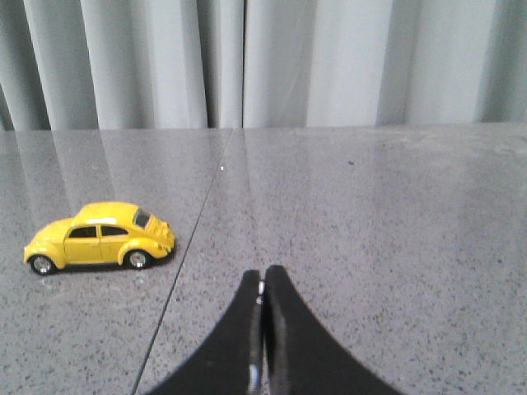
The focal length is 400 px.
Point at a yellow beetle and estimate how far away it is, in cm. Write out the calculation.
Pixel: (109, 232)
Edge pixels: (97, 203), (100, 263)
Apparent size = √((100 - 97)² + (263 - 203)²) = 60 px
Real size ≈ 4.7 cm
Depth = focal length × real size / apparent size = 400 × 4.7 / 60 = 31.3 cm
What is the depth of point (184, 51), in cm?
63.9
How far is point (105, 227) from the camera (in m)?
0.295
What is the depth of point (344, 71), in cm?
66.6
